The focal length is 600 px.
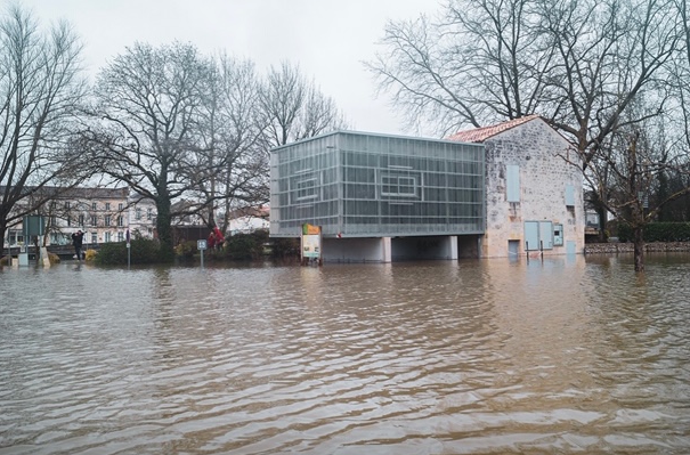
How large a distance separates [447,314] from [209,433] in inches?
233

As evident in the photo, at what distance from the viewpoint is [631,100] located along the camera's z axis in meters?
36.0

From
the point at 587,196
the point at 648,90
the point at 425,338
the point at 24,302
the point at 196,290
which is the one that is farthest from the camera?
the point at 587,196

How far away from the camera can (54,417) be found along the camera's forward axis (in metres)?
4.38

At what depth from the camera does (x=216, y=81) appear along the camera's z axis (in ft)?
114

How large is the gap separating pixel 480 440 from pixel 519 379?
1599mm

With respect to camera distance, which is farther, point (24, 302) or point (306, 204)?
point (306, 204)

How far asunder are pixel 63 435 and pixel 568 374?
13.3 feet

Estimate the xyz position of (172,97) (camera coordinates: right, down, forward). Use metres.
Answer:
(-9.30, -7.02, 32.38)

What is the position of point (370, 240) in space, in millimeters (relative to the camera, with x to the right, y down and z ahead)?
(1221, 609, 29260)

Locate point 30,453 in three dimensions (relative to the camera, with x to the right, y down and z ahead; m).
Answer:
(-1.92, 1.38, 3.67)

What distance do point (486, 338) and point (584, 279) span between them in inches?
376

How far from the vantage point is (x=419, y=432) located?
3911 millimetres

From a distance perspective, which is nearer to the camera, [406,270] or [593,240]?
[406,270]

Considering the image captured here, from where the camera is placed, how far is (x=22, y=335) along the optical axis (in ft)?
26.3

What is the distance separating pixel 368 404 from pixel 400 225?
2454 cm

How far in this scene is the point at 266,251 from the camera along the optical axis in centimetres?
3684

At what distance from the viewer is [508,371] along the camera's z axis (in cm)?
549

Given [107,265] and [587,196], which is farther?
[587,196]

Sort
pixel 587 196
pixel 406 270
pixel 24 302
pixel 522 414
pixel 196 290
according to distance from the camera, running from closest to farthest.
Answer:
pixel 522 414
pixel 24 302
pixel 196 290
pixel 406 270
pixel 587 196

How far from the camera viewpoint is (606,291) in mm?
12246

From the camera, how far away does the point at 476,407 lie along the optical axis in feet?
14.5

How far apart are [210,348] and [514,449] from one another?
4200 millimetres
